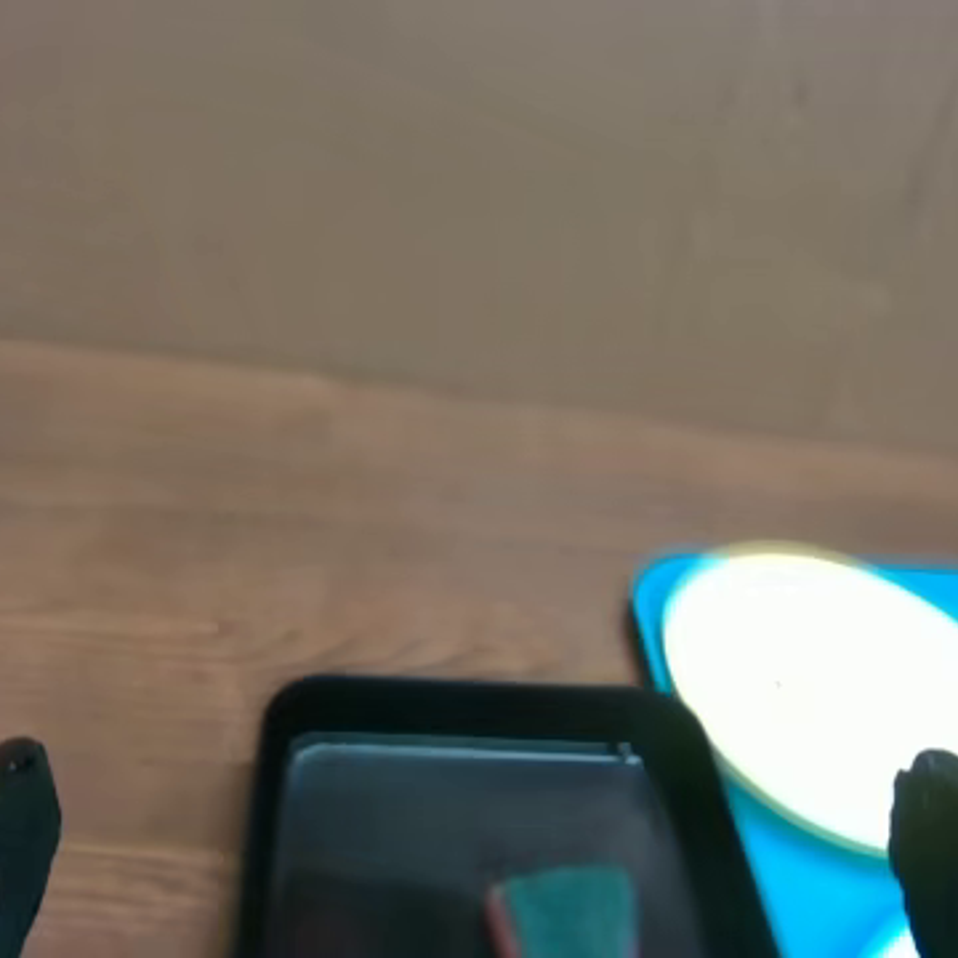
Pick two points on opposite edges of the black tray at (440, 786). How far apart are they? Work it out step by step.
Actual size ~ 19.3 cm
Edges: (251, 816), (727, 816)
Size in the image = 727 - 251 = 476 px
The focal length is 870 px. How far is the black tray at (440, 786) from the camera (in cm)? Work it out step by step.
Depth = focal length * actual size / size in the image = 870 * 19.3 / 476 = 35.3 cm
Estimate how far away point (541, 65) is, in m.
0.515
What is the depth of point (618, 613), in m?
0.482
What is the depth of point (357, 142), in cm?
53.8
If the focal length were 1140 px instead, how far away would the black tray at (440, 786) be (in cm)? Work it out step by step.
Depth = focal length * actual size / size in the image = 1140 * 19.3 / 476 = 46.2 cm
